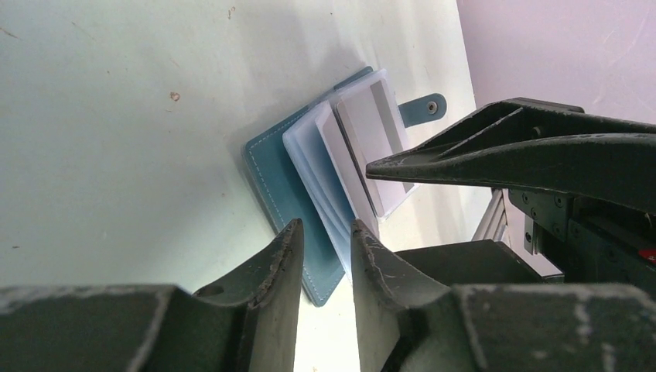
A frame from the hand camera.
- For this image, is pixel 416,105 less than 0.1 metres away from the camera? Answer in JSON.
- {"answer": false}
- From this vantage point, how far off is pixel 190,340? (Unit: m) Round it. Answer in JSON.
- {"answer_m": 0.04}
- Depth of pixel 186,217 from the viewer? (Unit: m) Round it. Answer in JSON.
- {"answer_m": 0.14}
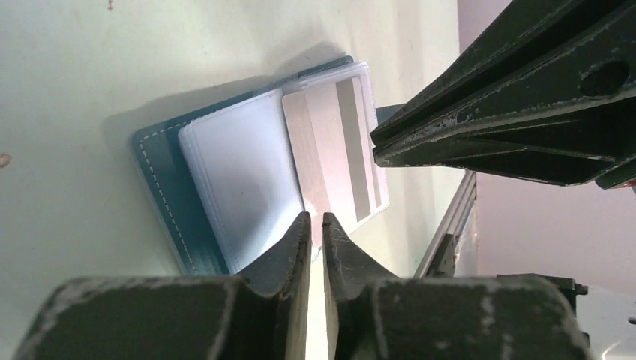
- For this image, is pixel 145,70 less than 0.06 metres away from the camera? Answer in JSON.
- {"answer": false}
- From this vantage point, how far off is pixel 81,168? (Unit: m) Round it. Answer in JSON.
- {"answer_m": 0.10}
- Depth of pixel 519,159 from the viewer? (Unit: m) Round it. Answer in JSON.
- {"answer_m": 0.13}
